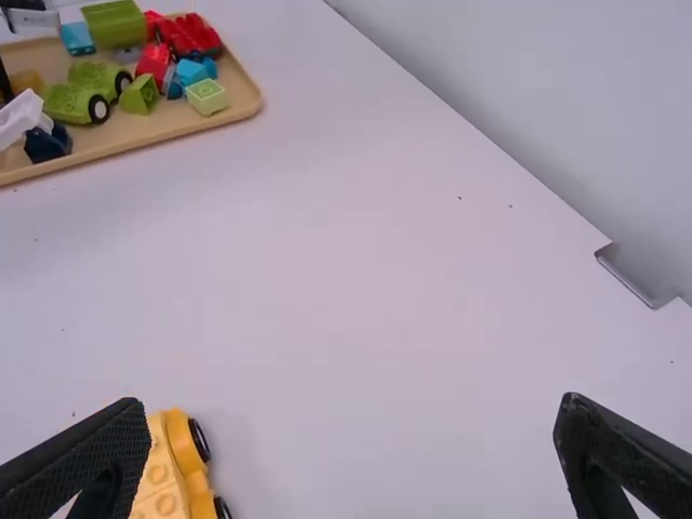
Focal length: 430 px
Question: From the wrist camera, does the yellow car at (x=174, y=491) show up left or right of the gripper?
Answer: Left

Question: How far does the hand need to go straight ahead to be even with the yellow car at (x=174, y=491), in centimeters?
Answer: 7.0 centimeters

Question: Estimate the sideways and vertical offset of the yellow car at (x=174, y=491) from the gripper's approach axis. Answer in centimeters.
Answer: 8.8 centimeters to the left, 12.2 centimeters down

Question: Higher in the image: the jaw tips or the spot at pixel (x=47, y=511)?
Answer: The jaw tips

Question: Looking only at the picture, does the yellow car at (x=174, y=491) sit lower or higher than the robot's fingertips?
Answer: Lower

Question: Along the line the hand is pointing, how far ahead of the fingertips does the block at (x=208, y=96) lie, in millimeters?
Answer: 411 millimeters

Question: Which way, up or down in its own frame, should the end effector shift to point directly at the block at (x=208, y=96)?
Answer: Up

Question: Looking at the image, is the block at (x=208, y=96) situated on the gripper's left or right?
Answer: Left

